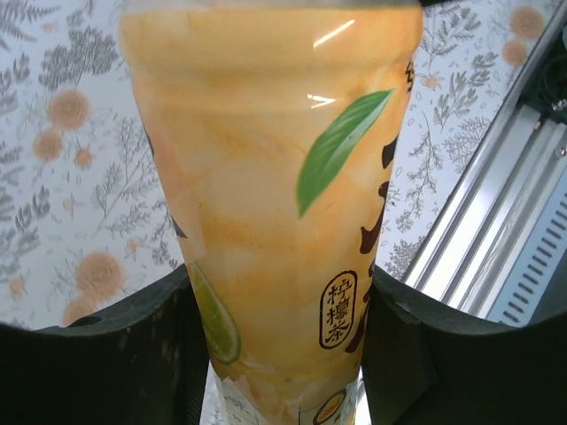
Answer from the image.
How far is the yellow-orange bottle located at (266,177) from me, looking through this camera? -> Approximately 2.5 inches
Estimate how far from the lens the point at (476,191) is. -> Approximately 14.3 inches
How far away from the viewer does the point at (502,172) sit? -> Approximately 14.5 inches
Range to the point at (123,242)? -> Approximately 13.4 inches
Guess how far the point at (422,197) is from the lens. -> Approximately 14.1 inches
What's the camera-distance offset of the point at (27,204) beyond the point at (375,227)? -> Approximately 10.1 inches
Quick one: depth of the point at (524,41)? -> Approximately 15.2 inches
